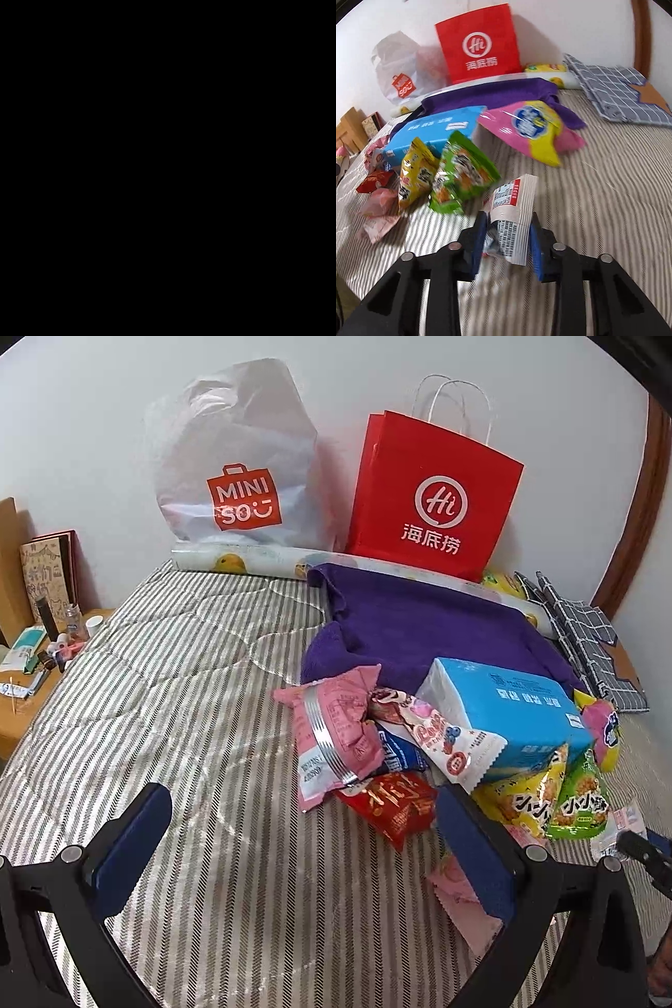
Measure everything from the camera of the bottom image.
Question: How much more distant from the viewpoint is the red paper bag at pixel <433, 491> than the pink wrapper at pixel <335, 729>? A rough figure will do.
Answer: 227 millimetres

Question: Find the distance between the purple towel at pixel <423, 624> and the camera. A rough figure will do.
Answer: 394 millimetres

Question: Let me know whether the red packet at pixel <393, 801> is farther from the camera than 80 millimetres. Return a boolean.
Answer: true

Question: Which is farther away in this picture, the white plastic bag at pixel <233, 459> or the striped grey-and-white bedspread at pixel <186, 698>?
Answer: the white plastic bag

Question: Could you estimate how far the blue tissue pack at pixel <506, 713> is from the camera? A rough figure will do.
Answer: 202 millimetres

Question: Not the pixel distance, the real one: how far is the red paper bag at pixel <433, 491> from the red packet at pixel <393, 801>? A rough figure will do.
Answer: 433 millimetres

